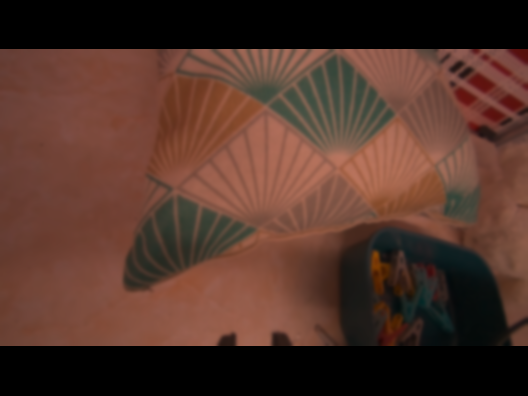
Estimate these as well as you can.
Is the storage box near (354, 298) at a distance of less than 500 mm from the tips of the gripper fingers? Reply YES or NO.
YES
